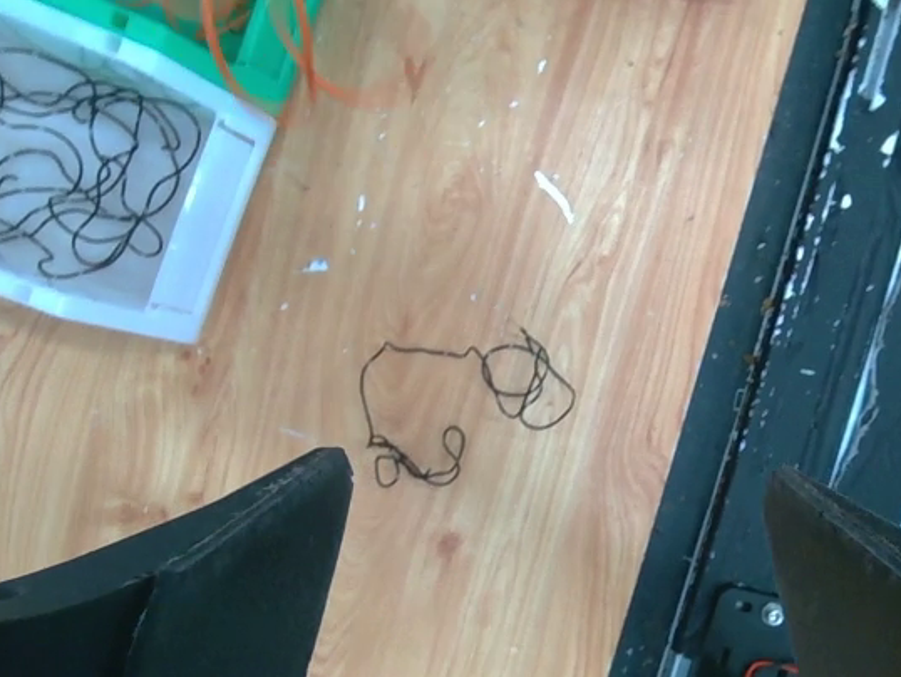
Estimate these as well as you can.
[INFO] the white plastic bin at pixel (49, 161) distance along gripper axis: 23.4 centimeters.
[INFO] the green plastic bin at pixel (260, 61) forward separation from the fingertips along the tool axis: 25.2 centimeters.
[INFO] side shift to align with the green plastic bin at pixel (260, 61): Left 14.5 centimeters.
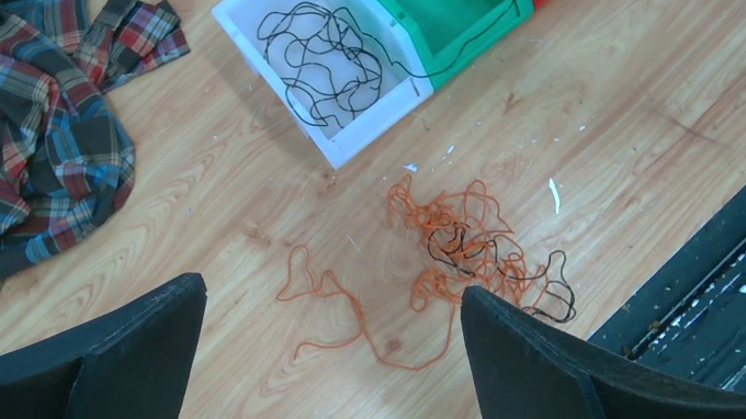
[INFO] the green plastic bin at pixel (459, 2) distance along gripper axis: 41.2 centimeters.
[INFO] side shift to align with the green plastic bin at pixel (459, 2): Right 12.3 centimeters.
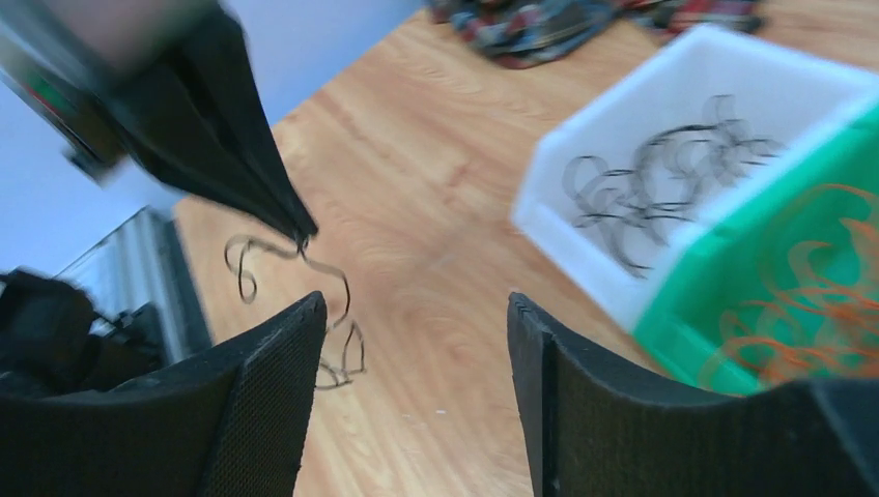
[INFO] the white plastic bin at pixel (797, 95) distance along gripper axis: 15.7 centimeters.
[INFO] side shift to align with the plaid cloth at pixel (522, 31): Right 9.9 centimeters.
